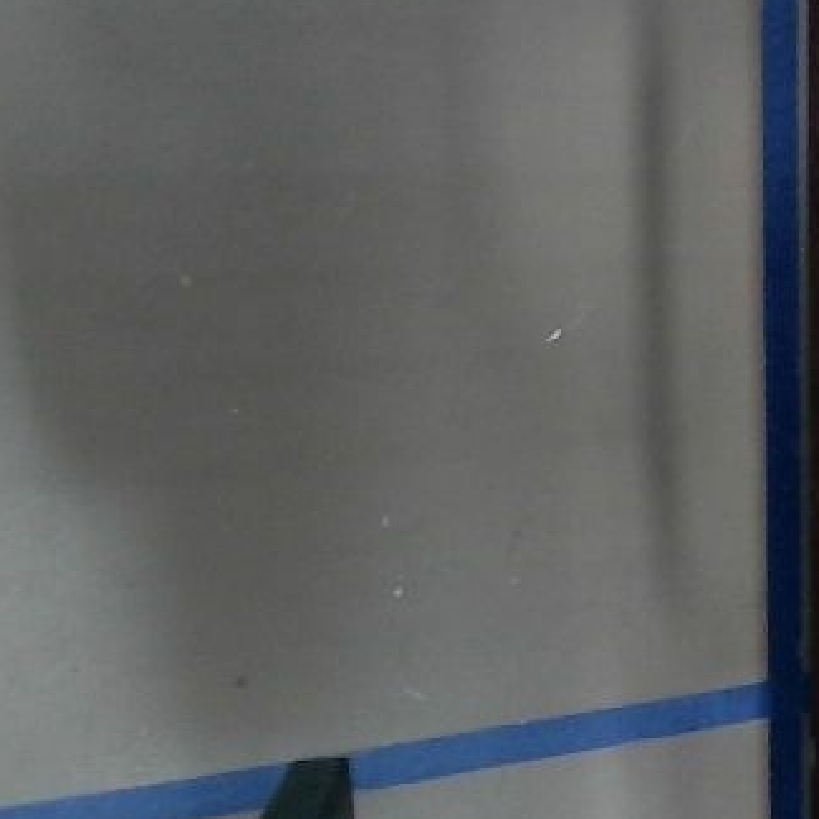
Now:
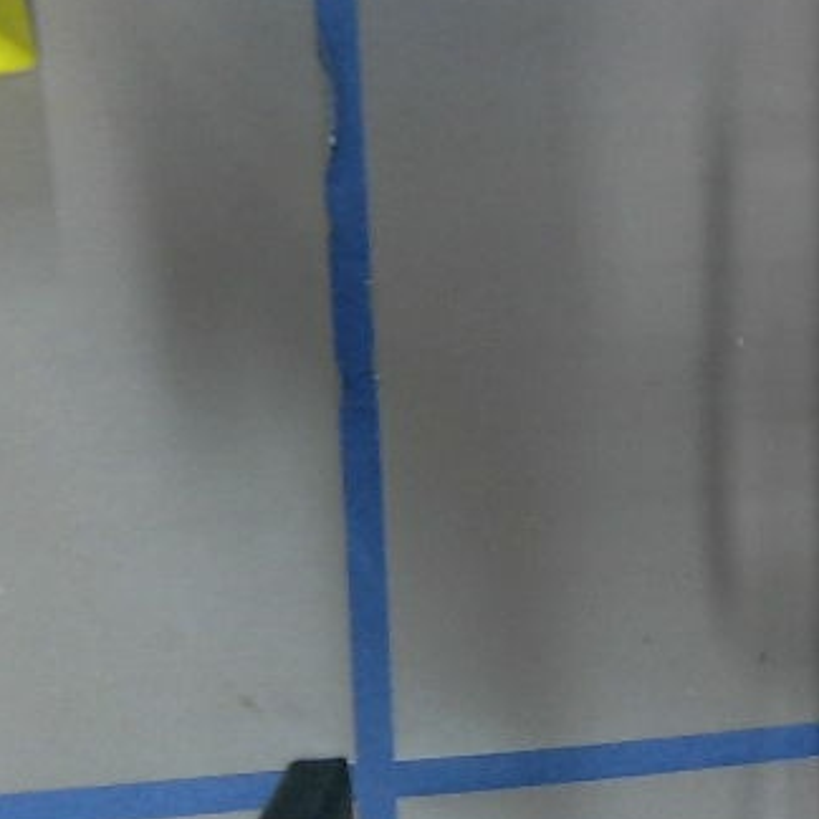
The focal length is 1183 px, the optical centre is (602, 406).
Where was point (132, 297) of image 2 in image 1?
out of view
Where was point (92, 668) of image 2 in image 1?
out of view
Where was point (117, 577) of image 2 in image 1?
out of view
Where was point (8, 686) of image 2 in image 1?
out of view
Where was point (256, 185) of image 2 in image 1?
out of view
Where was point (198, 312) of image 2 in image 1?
out of view
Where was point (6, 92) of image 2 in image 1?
out of view
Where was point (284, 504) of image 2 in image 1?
out of view
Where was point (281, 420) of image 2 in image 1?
out of view
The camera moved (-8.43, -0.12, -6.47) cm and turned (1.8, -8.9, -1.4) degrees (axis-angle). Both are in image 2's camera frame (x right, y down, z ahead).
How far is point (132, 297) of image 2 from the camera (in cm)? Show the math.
In image 1: out of view, so can't triangulate
Depth ≈ 28.9 cm
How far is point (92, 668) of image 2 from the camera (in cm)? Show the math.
In image 1: out of view, so can't triangulate
Depth ≈ 29.7 cm
